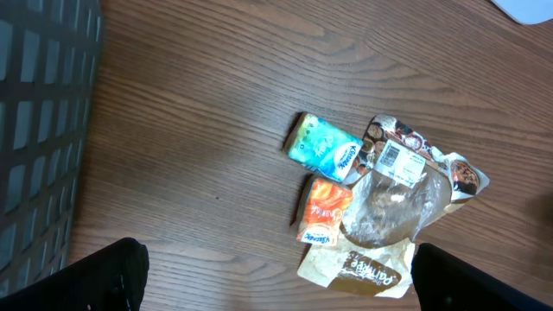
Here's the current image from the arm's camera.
1. How far is the white barcode label at (400, 164) in front of your fingers, counting only the gripper's forward direction? Roughly is fine.
That'd be 9 inches.
2. left or right of the jaws: the white barcode label at (400, 164)
The white barcode label at (400, 164)? right.
